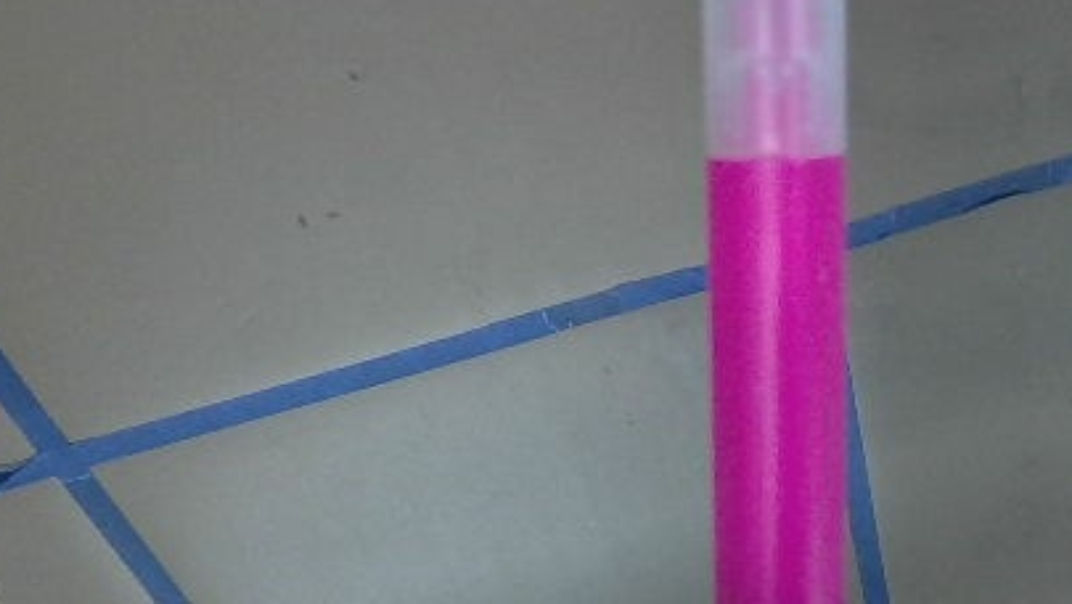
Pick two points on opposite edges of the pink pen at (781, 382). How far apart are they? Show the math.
Actual size: about 1.5 cm
Edge pixels: (712, 383), (844, 382)
Size in pixels = sqrt((844 - 712)^2 + (383 - 382)^2) = 132 px
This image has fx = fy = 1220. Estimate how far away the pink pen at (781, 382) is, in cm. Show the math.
Distance = focal length * actual size / size in pixels = 1220 * 1.5 / 132 = 13.9 cm
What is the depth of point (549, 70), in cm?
32.8
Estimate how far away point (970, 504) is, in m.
0.466
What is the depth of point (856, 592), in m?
0.485
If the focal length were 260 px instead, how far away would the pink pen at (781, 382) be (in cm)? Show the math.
Distance = focal length * actual size / size in pixels = 260 * 1.5 / 132 = 3.0 cm
